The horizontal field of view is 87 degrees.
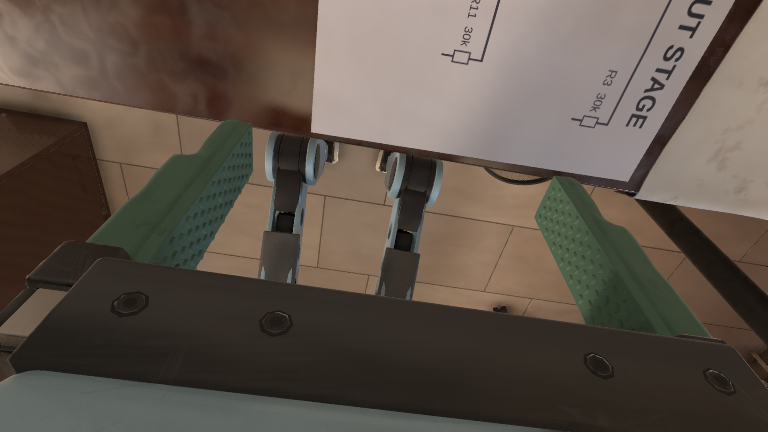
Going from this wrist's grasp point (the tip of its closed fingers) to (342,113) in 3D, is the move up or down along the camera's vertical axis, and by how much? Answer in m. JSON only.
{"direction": "up", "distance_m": 0.078}

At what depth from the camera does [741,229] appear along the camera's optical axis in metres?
1.36

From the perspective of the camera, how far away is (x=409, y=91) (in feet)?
1.18

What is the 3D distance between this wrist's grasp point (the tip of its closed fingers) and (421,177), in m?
0.59

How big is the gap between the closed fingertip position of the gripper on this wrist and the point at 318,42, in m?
0.23

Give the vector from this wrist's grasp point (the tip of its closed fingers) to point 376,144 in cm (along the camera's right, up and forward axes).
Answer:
(-1.4, 5.3, 23.8)

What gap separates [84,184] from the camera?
3.989 feet

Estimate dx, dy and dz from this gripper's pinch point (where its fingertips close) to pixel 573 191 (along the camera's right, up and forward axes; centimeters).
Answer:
(6.0, -0.8, -1.0)

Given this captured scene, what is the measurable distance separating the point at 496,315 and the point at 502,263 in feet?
4.82

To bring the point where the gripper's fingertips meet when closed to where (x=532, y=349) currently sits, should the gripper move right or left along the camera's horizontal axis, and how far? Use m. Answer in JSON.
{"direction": "right", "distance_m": 0.017}

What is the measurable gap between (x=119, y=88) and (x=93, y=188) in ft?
3.68

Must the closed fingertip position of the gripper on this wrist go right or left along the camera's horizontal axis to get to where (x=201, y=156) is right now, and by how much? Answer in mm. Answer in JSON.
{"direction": "left", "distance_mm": 60}

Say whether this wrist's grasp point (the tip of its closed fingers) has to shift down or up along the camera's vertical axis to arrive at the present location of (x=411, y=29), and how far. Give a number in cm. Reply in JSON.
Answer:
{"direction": "up", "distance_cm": 13.6}

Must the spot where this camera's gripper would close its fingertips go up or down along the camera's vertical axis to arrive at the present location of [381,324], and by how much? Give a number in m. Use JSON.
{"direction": "down", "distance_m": 0.033}

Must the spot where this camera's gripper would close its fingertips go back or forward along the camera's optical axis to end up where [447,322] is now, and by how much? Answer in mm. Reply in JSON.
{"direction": "back", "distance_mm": 87}

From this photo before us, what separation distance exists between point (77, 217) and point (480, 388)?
1482mm

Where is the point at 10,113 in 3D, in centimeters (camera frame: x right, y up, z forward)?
(-106.6, 29.2, 114.8)

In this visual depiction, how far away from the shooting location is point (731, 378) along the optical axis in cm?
6.6

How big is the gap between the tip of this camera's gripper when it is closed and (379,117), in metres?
0.23

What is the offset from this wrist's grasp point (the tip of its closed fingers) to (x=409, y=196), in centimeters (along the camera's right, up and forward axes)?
(4.0, 2.0, 59.0)
